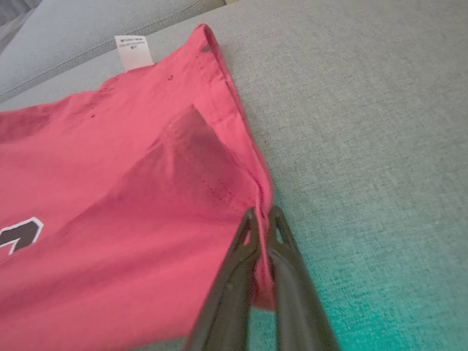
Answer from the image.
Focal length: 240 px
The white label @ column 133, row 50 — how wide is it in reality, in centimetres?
2.7 cm

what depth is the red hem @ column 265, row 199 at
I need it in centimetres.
11.1 cm

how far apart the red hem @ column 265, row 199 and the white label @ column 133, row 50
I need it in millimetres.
204 mm

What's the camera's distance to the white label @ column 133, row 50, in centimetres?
21.3 cm

